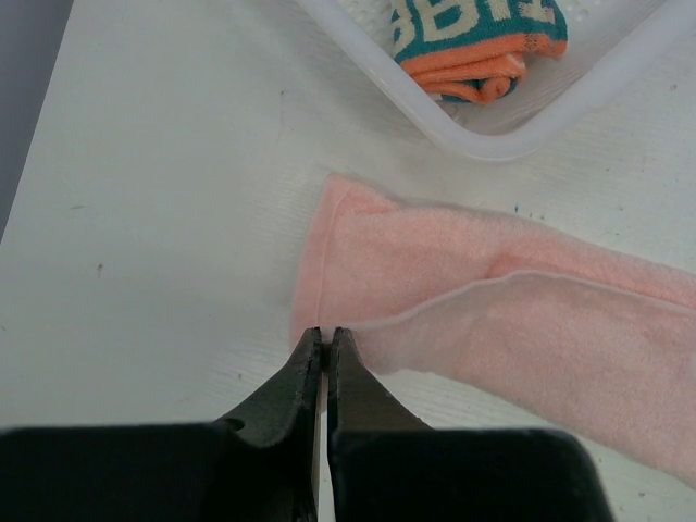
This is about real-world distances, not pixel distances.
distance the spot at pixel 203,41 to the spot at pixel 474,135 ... 23.1cm
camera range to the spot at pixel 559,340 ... 26.5cm
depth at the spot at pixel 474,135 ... 19.1cm
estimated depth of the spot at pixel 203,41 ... 31.1cm
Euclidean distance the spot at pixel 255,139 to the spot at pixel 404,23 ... 12.6cm
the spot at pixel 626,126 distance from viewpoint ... 28.6cm
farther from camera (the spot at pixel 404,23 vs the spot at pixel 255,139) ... the spot at pixel 255,139
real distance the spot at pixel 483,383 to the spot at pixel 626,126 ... 20.0cm
